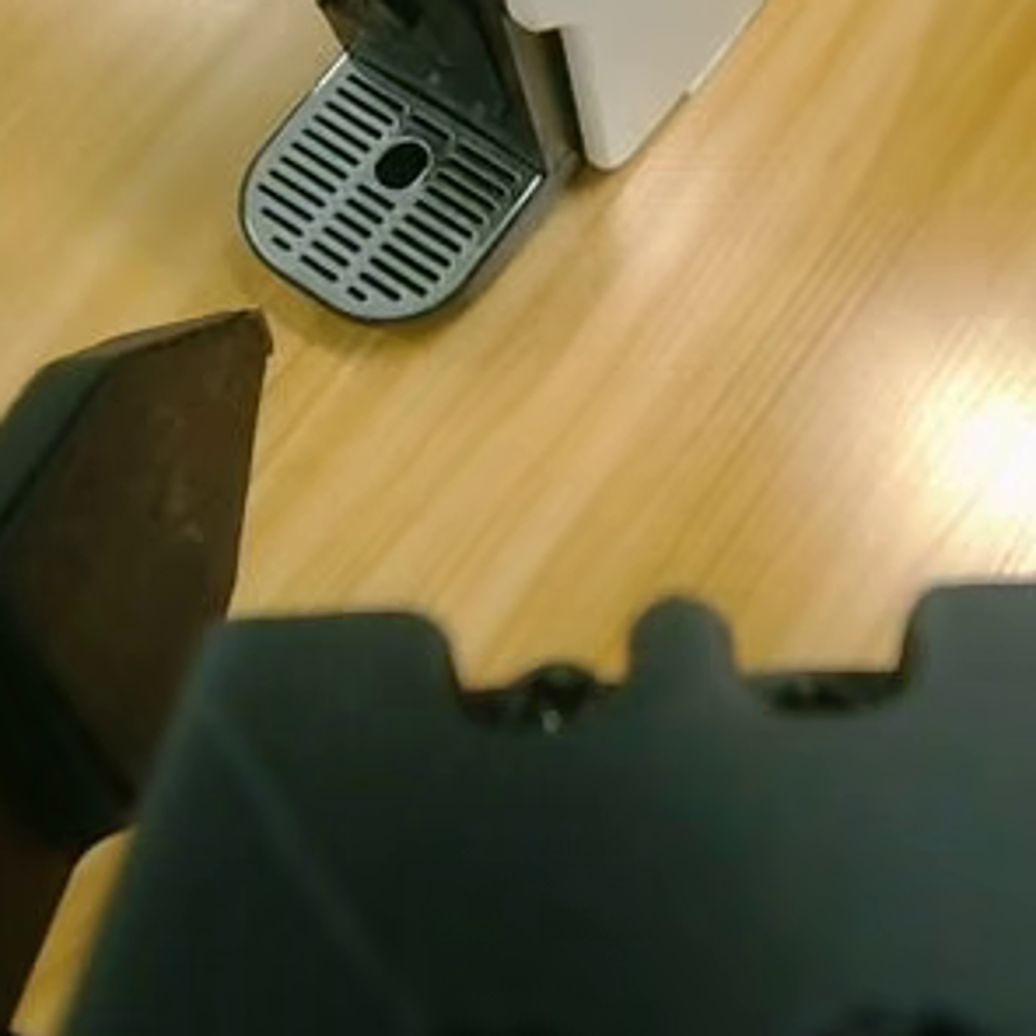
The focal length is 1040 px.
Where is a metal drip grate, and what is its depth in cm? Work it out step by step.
Pixel: (376, 204)
Edge pixels: (277, 134), (478, 268)
Span in the image = sqrt((478 - 277)^2 + (268 - 134)^2) = 242 px
Actual span: about 8.2 cm
Distance = focal length * actual span / span in the image = 1040 * 8.2 / 242 = 35.2 cm
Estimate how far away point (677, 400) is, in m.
0.344
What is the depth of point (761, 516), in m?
0.334
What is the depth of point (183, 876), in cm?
4.6
